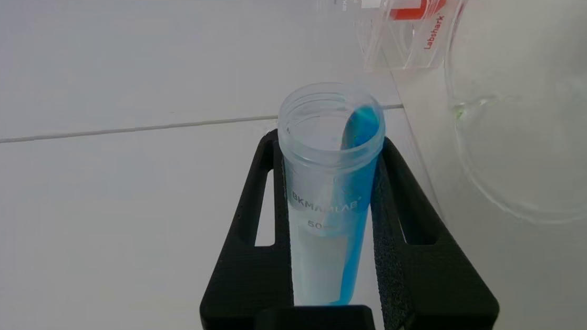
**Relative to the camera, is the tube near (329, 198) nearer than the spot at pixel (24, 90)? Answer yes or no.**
yes

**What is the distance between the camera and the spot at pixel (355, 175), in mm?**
It's 105 mm away.

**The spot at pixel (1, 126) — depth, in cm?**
Around 40.2 cm.

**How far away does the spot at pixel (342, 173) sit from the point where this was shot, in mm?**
Somewhere near 103 mm.

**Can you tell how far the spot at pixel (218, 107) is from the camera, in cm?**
Maybe 41.9 cm.

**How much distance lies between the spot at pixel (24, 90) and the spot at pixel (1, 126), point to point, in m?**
Straight line: 0.053 m.

